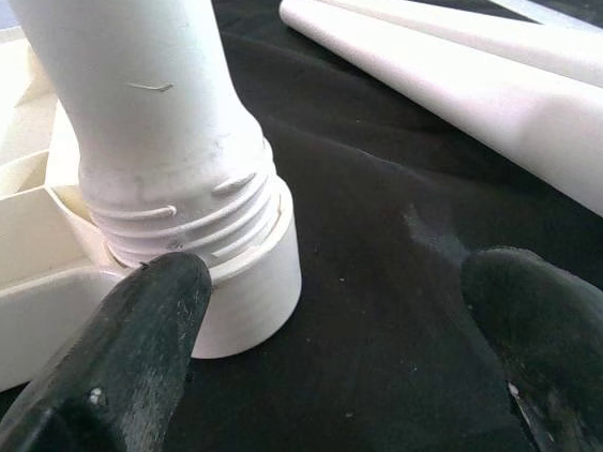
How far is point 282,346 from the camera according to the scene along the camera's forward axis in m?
0.162

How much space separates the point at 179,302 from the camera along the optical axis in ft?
0.262

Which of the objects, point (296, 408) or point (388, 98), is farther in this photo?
point (388, 98)

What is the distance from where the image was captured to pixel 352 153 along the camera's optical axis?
0.252m

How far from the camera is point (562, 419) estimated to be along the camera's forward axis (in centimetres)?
6.8

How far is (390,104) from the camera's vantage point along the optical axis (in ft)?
1.012

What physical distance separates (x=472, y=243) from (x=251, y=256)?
4.40 inches

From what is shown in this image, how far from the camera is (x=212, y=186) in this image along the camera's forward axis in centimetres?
11.2

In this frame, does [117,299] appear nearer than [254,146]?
Yes

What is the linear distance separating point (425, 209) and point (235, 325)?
11.6 centimetres

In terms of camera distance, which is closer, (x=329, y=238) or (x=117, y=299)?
(x=117, y=299)

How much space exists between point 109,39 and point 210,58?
23 mm

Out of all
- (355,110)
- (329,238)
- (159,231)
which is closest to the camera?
(159,231)

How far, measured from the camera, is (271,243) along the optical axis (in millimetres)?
133

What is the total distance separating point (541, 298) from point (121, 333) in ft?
0.226

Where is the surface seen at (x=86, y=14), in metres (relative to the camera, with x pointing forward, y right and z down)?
(0.086, -0.042, -0.041)

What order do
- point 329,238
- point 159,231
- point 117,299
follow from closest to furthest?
point 117,299
point 159,231
point 329,238

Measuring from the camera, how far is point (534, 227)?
19.8cm

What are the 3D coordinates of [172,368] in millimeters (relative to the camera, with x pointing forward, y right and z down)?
(75, -22, 25)

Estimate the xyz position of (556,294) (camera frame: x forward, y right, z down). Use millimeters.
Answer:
(72, 43, 11)

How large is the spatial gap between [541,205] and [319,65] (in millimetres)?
217

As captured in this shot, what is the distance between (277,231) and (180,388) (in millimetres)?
65

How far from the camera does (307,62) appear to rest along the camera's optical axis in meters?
0.364
